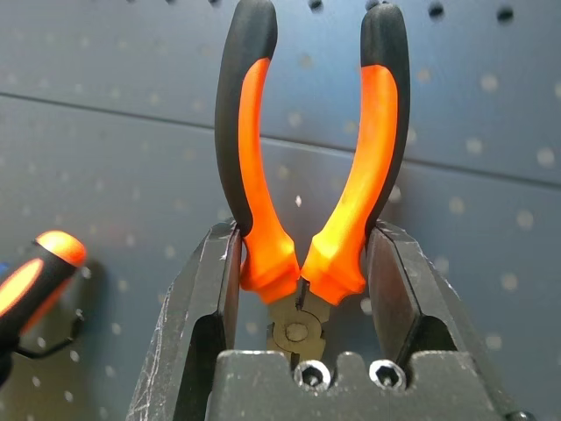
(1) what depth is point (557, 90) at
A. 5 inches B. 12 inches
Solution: A
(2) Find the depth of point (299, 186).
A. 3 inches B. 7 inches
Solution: B
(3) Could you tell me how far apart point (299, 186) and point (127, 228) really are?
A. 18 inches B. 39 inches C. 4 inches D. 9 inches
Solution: C
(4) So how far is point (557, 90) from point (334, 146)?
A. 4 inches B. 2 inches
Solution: A
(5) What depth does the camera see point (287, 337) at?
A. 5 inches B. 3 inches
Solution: A
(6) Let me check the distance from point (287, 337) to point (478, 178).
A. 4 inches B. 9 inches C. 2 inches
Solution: A
